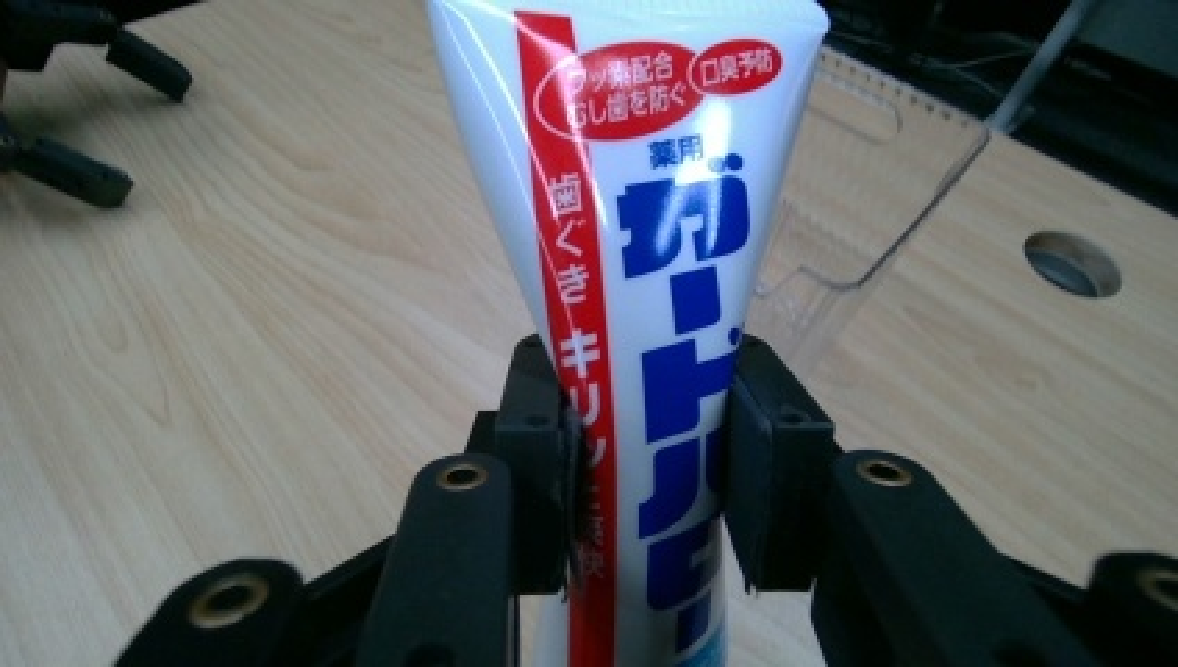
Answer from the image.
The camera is 23.2 centimeters above the work surface.
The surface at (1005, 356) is 0.0 centimeters above the work surface.
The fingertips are 13.7 centimeters off the work surface.
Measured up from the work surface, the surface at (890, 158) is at 8.8 centimeters.
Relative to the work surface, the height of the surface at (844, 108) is 9.7 centimeters.
